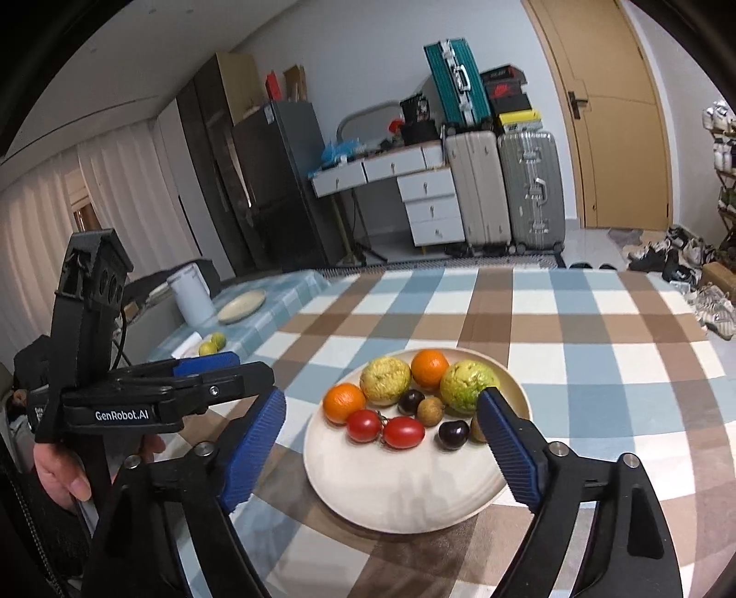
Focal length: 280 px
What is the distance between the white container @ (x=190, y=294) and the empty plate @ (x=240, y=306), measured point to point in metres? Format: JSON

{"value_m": 0.28}

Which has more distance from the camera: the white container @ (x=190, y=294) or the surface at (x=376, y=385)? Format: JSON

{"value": "white container @ (x=190, y=294)"}

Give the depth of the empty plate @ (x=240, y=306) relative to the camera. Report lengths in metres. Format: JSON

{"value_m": 0.94}

